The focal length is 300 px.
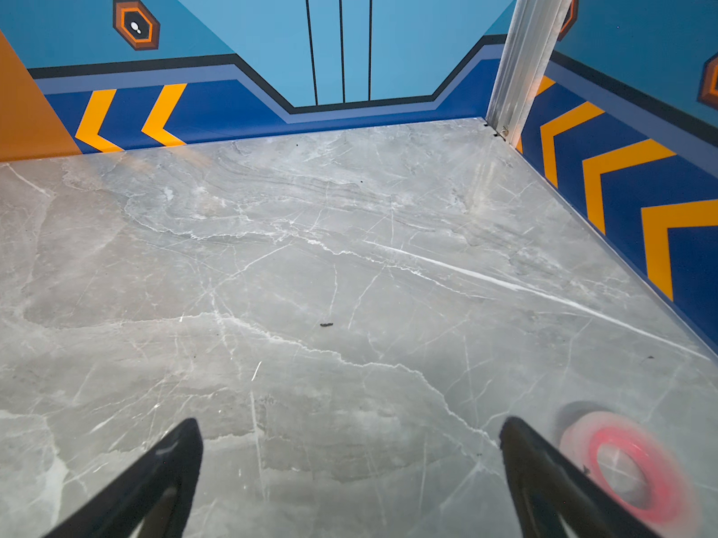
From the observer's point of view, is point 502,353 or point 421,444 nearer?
point 421,444

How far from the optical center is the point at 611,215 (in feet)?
1.025

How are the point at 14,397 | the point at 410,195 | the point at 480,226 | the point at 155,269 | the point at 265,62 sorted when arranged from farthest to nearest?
1. the point at 265,62
2. the point at 410,195
3. the point at 480,226
4. the point at 155,269
5. the point at 14,397

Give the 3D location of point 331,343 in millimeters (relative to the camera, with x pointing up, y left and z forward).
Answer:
(-46, 18, 199)

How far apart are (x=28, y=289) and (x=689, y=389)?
45.6cm

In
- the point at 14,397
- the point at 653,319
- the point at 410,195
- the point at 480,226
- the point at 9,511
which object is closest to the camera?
the point at 9,511

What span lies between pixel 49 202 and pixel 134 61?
7.01 inches

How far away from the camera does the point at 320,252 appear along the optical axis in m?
0.254

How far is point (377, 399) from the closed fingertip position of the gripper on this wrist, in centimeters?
8.4

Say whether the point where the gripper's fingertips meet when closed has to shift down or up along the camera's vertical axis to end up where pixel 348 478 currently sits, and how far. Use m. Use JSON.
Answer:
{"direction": "down", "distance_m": 0.048}

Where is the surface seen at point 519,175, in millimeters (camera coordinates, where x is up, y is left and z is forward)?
(93, -170, 323)

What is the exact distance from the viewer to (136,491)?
0.220 ft

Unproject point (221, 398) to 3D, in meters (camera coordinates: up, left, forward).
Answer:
(-0.071, 0.081, 0.177)

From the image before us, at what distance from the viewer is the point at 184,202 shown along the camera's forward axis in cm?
30.0

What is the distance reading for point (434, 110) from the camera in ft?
1.434

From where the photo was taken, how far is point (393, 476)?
152 millimetres

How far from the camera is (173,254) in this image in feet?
0.830

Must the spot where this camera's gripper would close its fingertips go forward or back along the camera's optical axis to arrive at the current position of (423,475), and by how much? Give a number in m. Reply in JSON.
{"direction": "forward", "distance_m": 0.057}

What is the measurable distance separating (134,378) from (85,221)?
0.191 m

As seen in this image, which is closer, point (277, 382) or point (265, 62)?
point (277, 382)

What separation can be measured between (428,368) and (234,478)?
11.9 centimetres

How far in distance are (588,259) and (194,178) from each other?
385mm

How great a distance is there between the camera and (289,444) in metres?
0.162

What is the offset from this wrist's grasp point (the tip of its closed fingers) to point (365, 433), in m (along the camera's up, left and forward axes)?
(-0.034, -0.004, 0.069)

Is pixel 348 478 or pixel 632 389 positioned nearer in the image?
pixel 348 478

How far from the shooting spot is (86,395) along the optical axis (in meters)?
0.178

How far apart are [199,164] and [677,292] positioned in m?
0.486
